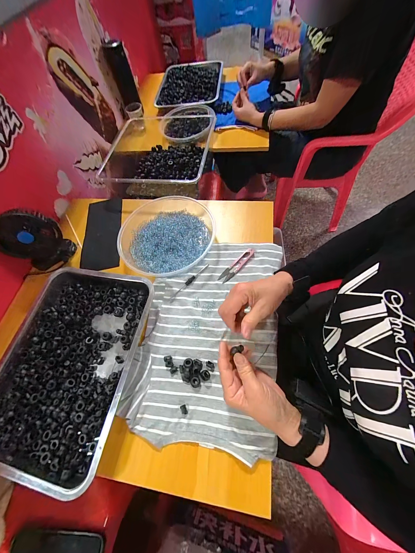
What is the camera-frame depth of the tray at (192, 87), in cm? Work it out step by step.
Edge pixels: (159, 87), (221, 82)
Physical span across the line of sight: about 26.2 cm
Span in the image = sqrt((221 - 159)^2 + (87 - 82)^2) = 62 px
Focal length: about 210 px
Depth = focal length * physical span / span in the image = 210 * 26.2 / 62 = 88.7 cm
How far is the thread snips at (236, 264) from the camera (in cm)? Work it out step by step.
Edge pixels: (219, 280), (253, 249)
Physical span across the line of sight: about 10.2 cm
Span in the image = sqrt((253 - 219)^2 + (280 - 249)^2) = 46 px
Depth = focal length * physical span / span in the image = 210 * 10.2 / 46 = 46.6 cm
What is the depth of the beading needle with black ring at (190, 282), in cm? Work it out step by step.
Edge pixels: (169, 300), (208, 264)
Physical span across the line of sight: about 11.5 cm
Span in the image = sqrt((208 - 169)^2 + (300 - 264)^2) = 53 px
Depth = focal length * physical span / span in the image = 210 * 11.5 / 53 = 45.6 cm
